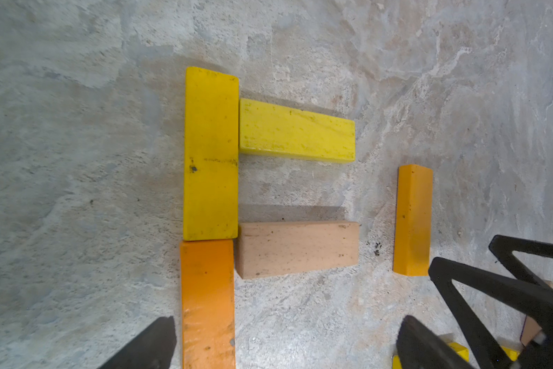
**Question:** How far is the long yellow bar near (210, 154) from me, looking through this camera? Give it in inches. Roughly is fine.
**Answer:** 5 in

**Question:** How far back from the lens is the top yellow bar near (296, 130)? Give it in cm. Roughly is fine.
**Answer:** 15 cm

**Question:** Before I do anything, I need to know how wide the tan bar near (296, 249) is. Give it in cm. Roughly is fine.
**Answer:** 3 cm

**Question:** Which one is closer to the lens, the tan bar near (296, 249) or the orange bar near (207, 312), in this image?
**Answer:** The orange bar

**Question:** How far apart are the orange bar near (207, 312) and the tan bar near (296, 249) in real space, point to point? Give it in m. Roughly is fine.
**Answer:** 0.06 m

